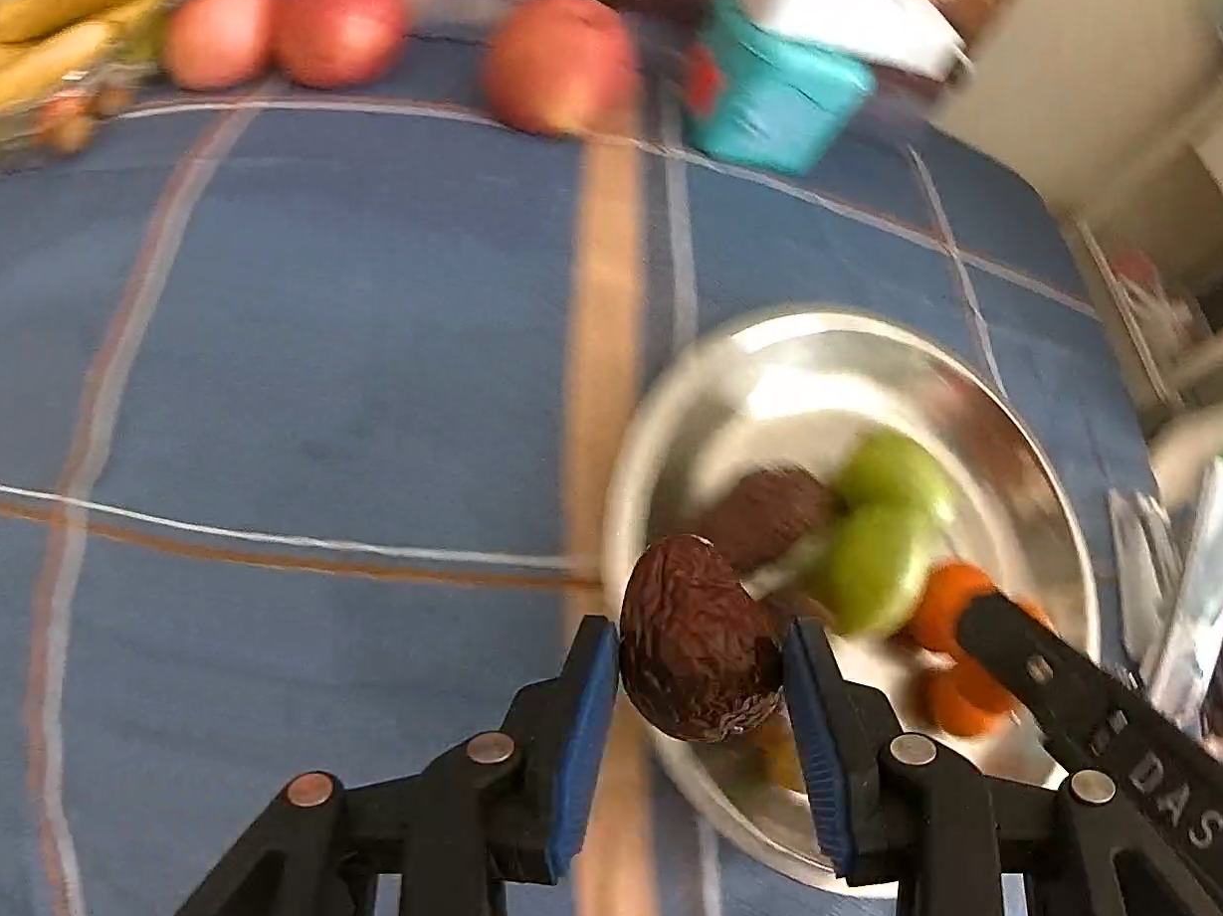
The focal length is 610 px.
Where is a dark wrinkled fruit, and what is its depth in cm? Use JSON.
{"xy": [702, 652], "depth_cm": 11.7}
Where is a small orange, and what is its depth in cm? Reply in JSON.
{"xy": [956, 581], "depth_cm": 22.0}
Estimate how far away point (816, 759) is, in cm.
8.6
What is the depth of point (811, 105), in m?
0.280
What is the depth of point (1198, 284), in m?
0.537
